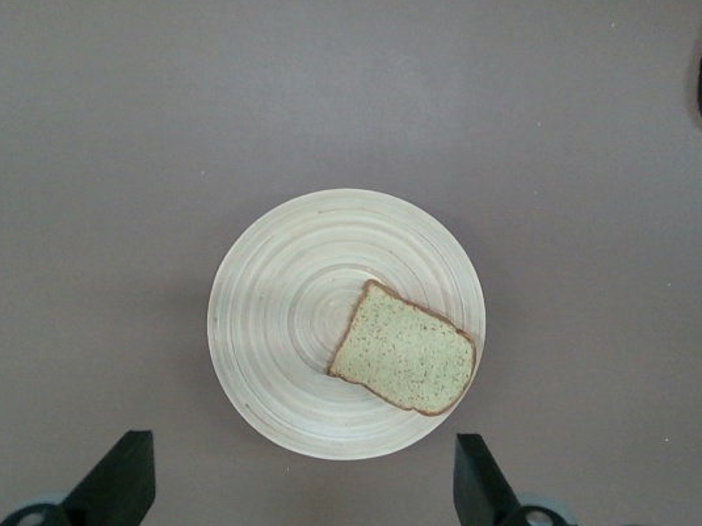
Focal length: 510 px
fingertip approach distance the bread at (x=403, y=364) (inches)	14.9
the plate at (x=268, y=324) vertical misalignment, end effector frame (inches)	2.1 down
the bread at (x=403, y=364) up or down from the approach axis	down
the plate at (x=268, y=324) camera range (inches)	22.2
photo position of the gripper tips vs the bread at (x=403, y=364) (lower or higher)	lower
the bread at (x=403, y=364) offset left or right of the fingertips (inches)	3.1 right
